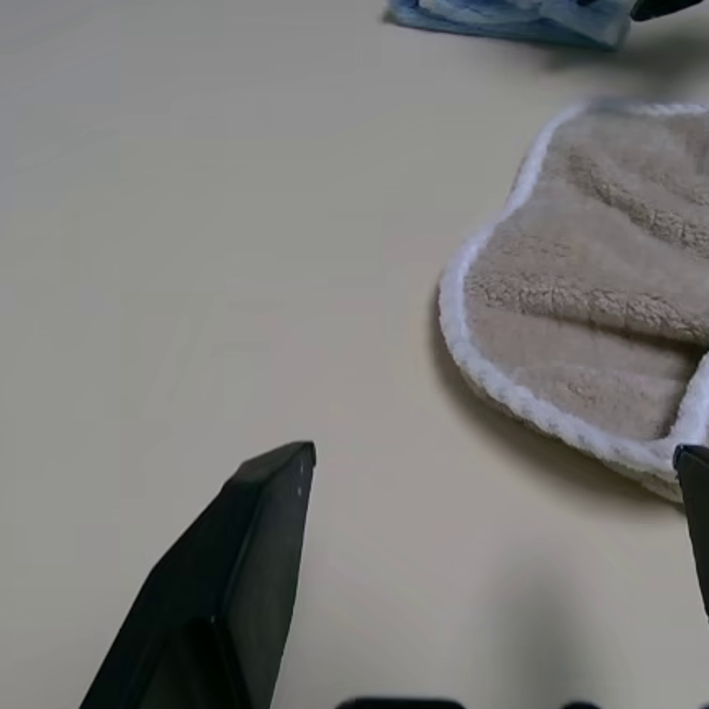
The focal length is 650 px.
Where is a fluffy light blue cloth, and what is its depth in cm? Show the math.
Pixel: (595, 25)
Opposite edges: (405, 25), (629, 25)
Span in the image = 629 - 405 = 224 px
Real span ≈ 15.6 cm
Depth = focal length · real span / span in the image = 650 · 15.6 / 224 = 45.3 cm
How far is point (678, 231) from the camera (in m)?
0.302
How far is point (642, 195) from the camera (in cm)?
32.3
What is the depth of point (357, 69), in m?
0.415
